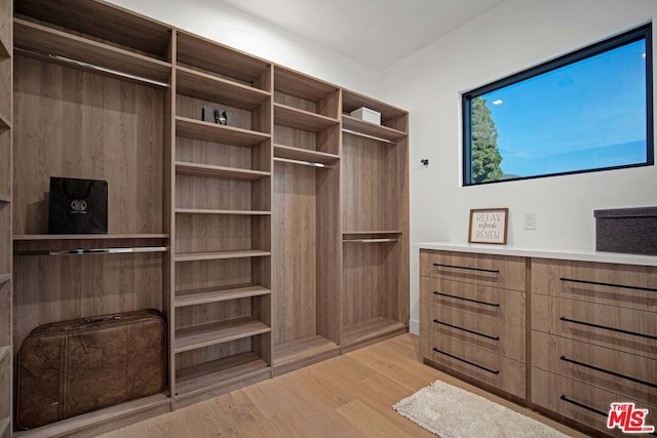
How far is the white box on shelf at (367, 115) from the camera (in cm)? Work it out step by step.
Edge pixels: (350, 112), (381, 122)
True span ≈ 31.2 cm
Span in the image = √((381 - 350)² + (122 - 112)²) = 33 px
Focal length ≈ 300 px
Distance from the camera = focal length · true span / span in the image = 300 · 31.2 / 33 = 283.6 cm
